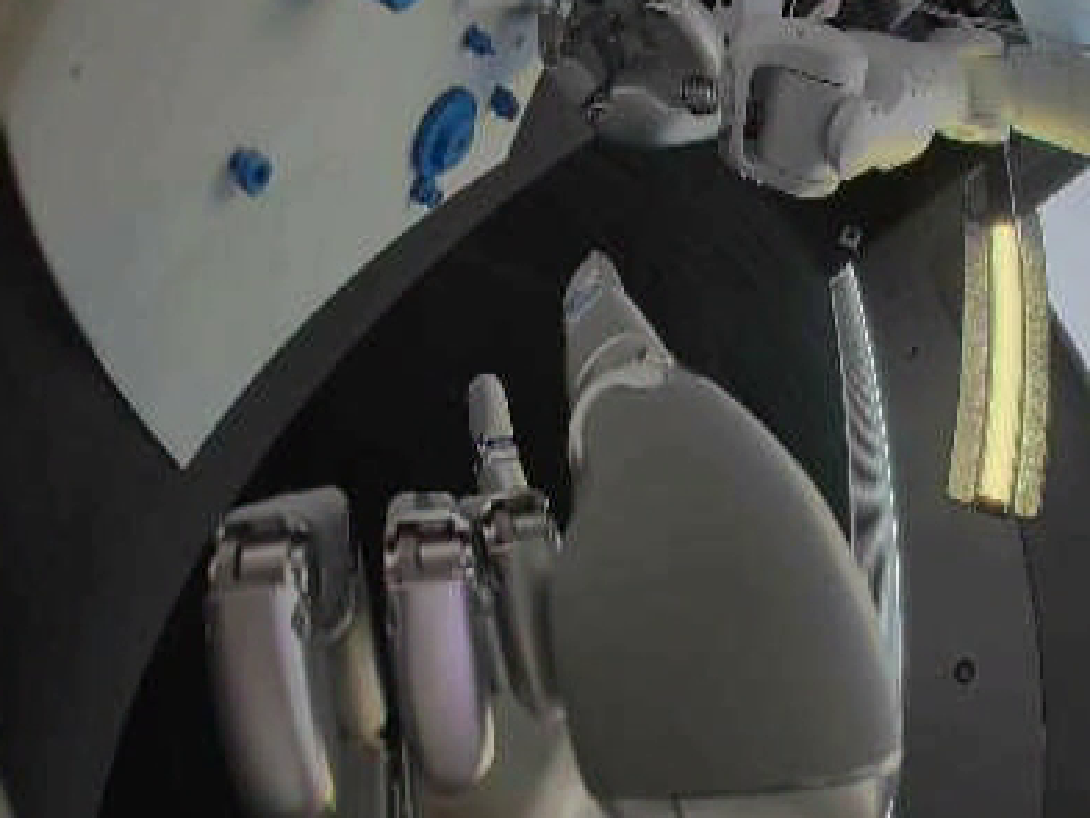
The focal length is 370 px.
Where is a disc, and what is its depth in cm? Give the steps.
Position in the image: (442, 140)
Endpoints: (426, 173), (467, 91)
Apparent span = √((467 - 426)² + (173 - 91)²) = 92 px
Actual span ≈ 5.8 cm
Distance from the camera = focal length · actual span / apparent span = 370 · 5.8 / 92 = 23.3 cm
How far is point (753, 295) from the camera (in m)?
1.49
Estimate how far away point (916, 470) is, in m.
1.27
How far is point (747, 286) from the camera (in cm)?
147.9
